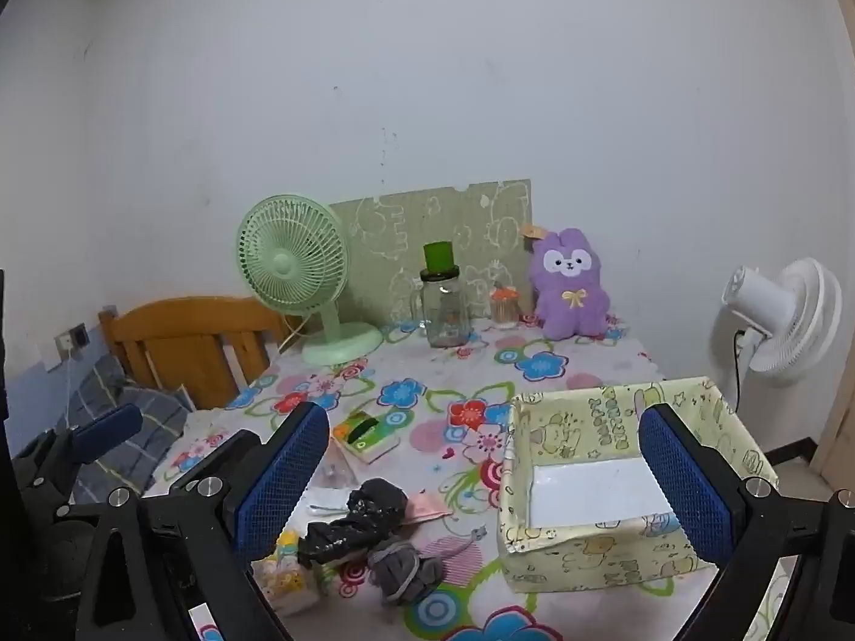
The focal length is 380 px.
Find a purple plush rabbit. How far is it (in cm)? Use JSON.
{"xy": [565, 268], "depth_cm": 67.2}
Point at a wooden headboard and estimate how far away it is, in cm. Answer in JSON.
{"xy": [182, 333], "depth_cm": 83.0}
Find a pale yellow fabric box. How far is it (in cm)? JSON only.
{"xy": [592, 424], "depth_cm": 32.8}
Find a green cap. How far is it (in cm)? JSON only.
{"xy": [440, 259], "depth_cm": 64.8}
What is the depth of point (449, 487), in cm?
35.4
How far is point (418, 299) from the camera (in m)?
0.812
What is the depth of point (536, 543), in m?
0.186
